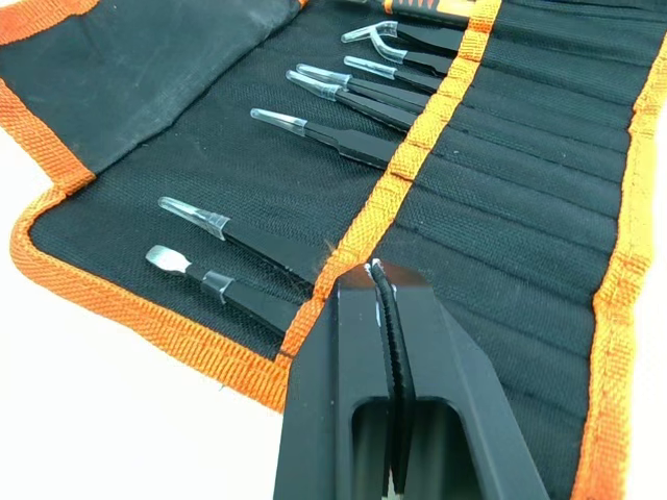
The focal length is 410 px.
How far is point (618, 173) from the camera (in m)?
0.129
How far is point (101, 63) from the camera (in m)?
0.150
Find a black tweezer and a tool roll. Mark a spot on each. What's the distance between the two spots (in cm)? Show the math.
Black tweezer: at (365, 148), depth ≈ 13.8 cm
Tool roll: at (128, 96), depth ≈ 14.6 cm
Offset across the image ≈ 8.8 cm
Depth offset = 14.6 - 13.8 = 0.8 cm
Total distance = √(offset across the image² + depth offset²) = √(8.8² + 0.8²) = 8.8 cm
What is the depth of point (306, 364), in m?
0.065
